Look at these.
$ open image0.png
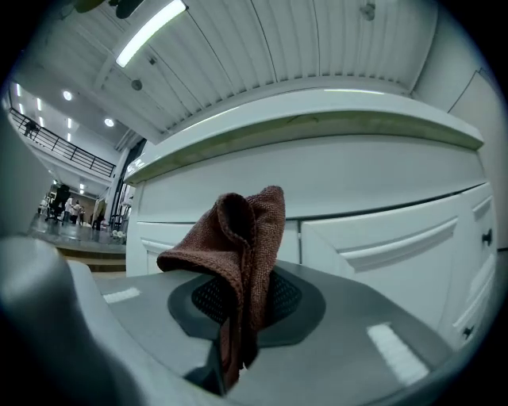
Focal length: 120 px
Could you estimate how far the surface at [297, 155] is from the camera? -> Roughly 0.127 meters
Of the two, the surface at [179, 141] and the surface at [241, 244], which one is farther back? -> The surface at [179, 141]
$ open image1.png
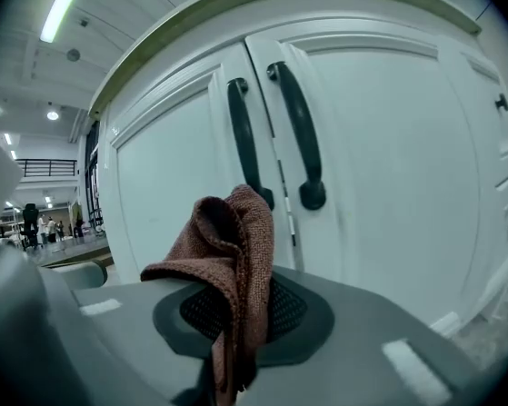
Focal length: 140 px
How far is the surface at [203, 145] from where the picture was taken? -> Roughly 0.122 meters
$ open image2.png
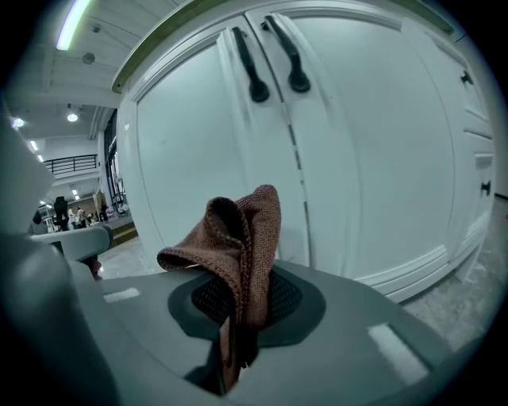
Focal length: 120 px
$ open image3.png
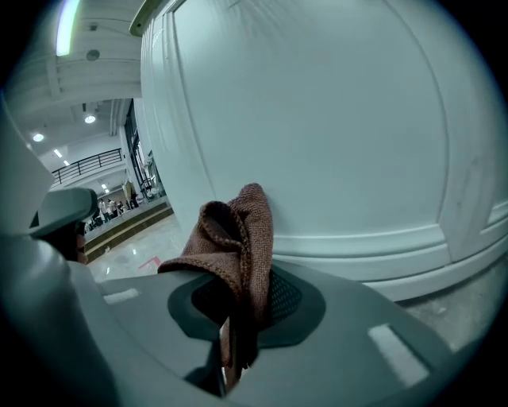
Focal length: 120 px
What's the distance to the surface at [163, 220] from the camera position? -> Roughly 1.461 meters
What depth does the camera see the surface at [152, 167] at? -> Roughly 2.330 meters
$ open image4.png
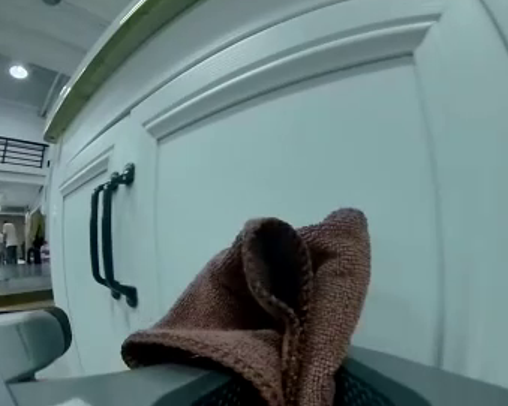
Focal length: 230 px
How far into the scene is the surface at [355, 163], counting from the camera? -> Roughly 0.099 meters
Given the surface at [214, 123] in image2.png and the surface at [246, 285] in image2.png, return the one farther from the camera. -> The surface at [214, 123] in image2.png
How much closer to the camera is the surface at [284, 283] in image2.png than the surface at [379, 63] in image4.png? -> 0.032 meters
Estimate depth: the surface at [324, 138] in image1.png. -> Roughly 0.089 meters
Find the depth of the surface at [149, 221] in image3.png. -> Roughly 1.432 meters
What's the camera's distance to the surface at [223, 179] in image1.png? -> Roughly 0.119 meters
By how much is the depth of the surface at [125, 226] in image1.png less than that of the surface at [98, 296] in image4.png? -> 0.073 meters
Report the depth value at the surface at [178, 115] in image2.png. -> Roughly 0.124 meters
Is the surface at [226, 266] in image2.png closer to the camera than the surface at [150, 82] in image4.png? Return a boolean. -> True
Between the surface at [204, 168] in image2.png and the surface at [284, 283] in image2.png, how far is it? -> Roughly 0.131 meters
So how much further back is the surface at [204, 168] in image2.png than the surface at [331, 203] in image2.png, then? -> Roughly 0.031 meters
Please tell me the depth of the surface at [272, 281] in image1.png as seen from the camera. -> Roughly 0.080 meters
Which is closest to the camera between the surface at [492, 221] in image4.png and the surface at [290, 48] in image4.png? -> The surface at [492, 221] in image4.png
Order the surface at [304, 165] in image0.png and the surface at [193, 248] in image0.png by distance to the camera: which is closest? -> The surface at [193, 248] in image0.png
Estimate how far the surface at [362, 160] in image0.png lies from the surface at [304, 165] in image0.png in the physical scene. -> Roughly 0.068 meters
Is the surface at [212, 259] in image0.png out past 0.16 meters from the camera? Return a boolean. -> False
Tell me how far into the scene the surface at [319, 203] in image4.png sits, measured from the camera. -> Roughly 0.107 meters
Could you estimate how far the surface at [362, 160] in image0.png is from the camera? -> Roughly 0.103 meters
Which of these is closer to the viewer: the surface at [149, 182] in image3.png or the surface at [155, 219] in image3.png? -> The surface at [155, 219] in image3.png
